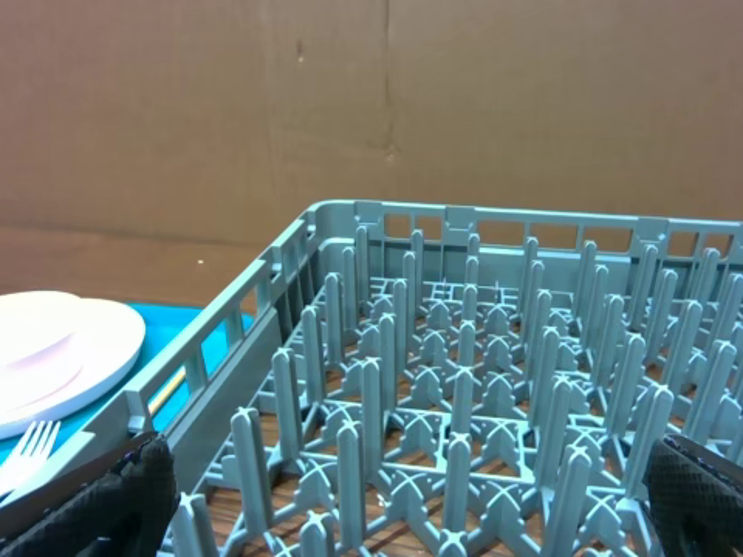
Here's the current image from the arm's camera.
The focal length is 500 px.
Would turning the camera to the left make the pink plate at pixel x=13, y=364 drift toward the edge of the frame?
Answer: no
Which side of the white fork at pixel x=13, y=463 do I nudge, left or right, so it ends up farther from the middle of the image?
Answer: right
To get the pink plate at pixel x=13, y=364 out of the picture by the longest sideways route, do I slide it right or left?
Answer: right
